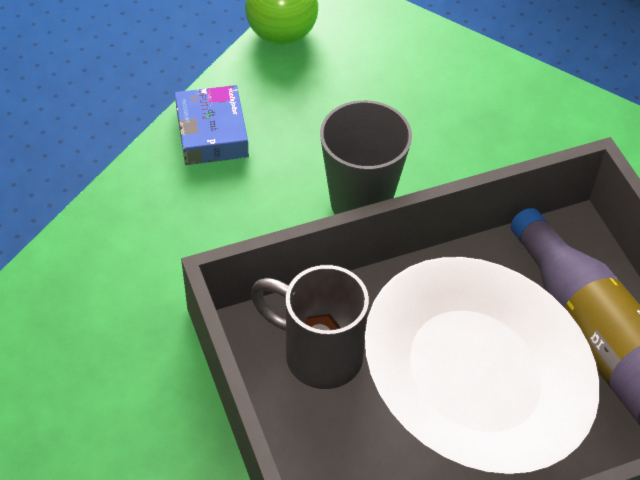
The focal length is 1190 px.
### How far does the camera sit from the bottle at 589,304?
96.7 centimetres

### Could you check if the mug at 313,346 is closer to the camera than 200 centimetres?
yes

### Work out how far the box at 211,125 is from pixel 606,261.
38.8 centimetres

### Could you estimate how far the box at 211,125 is from the camera?
113.3 centimetres

### In this picture, how far from the camera is the plate at 482,365?
94.0 centimetres

### In terms of distance to the camera, which is greater: pixel 465,397 or pixel 162,195?
pixel 162,195

